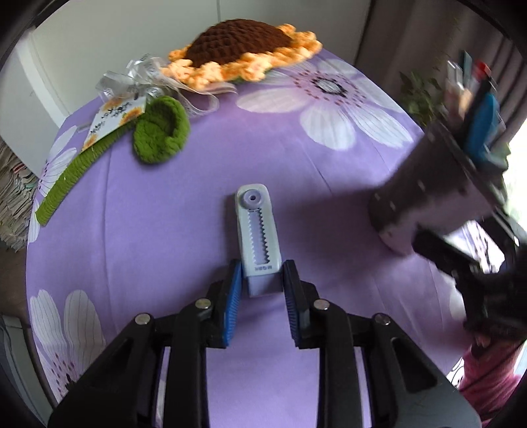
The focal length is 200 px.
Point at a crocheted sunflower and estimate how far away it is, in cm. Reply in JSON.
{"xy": [243, 49], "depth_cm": 15.7}
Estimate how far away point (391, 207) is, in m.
0.121
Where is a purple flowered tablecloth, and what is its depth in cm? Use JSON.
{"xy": [183, 231], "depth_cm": 14.2}
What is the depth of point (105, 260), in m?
0.127
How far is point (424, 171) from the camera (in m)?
0.085
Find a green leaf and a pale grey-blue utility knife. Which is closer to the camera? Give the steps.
Green leaf: at (161, 134), depth ≈ 16.5 cm
Pale grey-blue utility knife: at (257, 237), depth ≈ 12.8 cm
Compare the depths: 12.8 < 16.5
Closer: pale grey-blue utility knife
